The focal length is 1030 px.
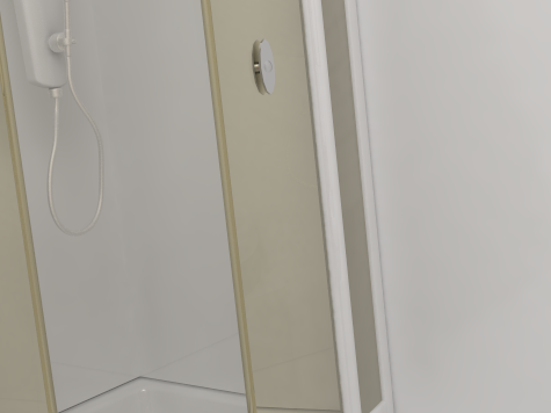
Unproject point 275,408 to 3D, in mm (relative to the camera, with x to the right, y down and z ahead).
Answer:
(-1, 418, 2131)

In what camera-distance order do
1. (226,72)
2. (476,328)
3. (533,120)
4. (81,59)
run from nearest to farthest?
(226,72) → (533,120) → (476,328) → (81,59)

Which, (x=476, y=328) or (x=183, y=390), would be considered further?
(x=183, y=390)

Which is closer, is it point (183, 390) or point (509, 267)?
point (509, 267)

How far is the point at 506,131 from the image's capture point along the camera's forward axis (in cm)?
222

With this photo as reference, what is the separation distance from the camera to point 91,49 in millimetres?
2854

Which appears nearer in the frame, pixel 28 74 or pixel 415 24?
pixel 415 24

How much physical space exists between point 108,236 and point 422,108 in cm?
104

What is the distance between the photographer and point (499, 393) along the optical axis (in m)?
2.34

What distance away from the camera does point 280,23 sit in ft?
6.88

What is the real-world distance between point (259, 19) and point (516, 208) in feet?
2.24

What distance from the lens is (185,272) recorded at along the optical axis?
112 inches

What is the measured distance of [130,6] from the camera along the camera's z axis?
2.77 m

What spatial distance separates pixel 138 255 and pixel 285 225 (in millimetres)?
912

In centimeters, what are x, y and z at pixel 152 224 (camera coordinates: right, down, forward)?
(-35, 5, 287)

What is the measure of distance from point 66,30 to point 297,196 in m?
0.74

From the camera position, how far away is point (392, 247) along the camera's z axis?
7.99 feet

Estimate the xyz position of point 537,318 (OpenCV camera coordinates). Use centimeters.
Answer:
(56, 24, 225)

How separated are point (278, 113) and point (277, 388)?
57 cm

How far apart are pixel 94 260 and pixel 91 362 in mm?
288

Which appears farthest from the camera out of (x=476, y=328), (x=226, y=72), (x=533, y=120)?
(x=476, y=328)

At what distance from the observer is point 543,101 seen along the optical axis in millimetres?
2156

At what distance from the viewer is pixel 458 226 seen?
2324mm
